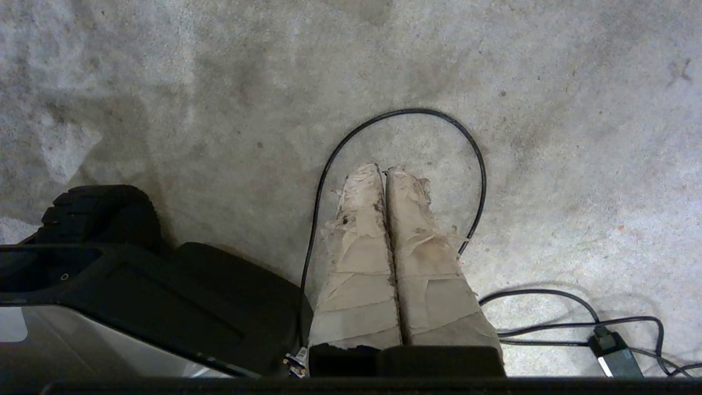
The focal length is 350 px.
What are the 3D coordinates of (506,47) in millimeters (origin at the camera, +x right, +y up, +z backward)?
(169, 164, -378)

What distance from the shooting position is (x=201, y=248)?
0.461 meters

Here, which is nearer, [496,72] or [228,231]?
[496,72]

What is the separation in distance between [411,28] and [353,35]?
62 millimetres

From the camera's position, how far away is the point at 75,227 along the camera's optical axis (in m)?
0.360

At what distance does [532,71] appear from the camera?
1.271 ft

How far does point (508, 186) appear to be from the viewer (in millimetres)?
445

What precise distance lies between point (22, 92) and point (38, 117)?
1.22 inches

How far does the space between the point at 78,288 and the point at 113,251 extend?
0.048m

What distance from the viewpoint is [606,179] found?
0.440m

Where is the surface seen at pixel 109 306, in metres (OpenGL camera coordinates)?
(-0.176, -0.079, -0.254)

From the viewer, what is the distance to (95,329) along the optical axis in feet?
0.807

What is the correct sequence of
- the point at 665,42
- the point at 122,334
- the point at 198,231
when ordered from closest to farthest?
1. the point at 122,334
2. the point at 665,42
3. the point at 198,231

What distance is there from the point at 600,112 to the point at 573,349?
1.270 ft

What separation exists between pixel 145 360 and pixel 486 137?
0.404 meters

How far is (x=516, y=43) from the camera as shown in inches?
14.83

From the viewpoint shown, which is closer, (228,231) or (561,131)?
(561,131)

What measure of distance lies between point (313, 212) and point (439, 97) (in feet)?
0.700

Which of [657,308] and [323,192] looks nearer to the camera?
[323,192]

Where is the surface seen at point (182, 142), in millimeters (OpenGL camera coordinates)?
(-210, 70, -439)

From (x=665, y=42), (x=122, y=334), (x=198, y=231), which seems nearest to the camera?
(x=122, y=334)

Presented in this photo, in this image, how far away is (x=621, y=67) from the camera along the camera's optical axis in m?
0.384

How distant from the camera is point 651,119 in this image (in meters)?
0.408
